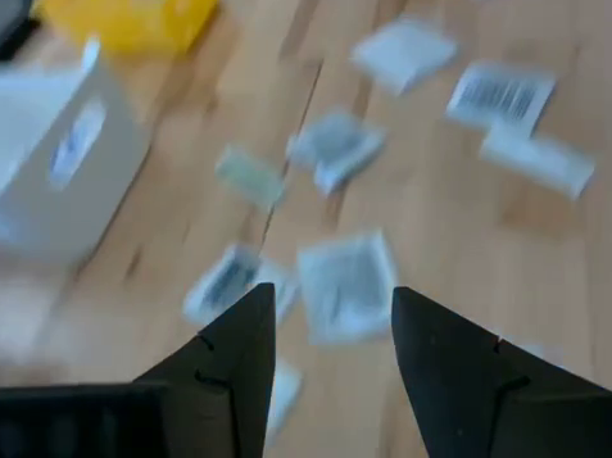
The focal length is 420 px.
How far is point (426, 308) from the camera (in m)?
0.090
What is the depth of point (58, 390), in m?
0.036
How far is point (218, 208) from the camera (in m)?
0.279
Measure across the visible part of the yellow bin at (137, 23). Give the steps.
Real size ~ 14.3 cm
Edges: (54, 25), (205, 25)
Apparent size = 205 - 54 = 151 px
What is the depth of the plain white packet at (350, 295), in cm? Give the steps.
Real size ~ 5.8 cm
Edges: (341, 240), (358, 339)
Apparent size = sqrt((358 - 341)**2 + (339 - 240)**2) = 100 px
Distance from the camera = focal length * real size / apparent size = 420 * 5.8 / 100 = 24.4 cm
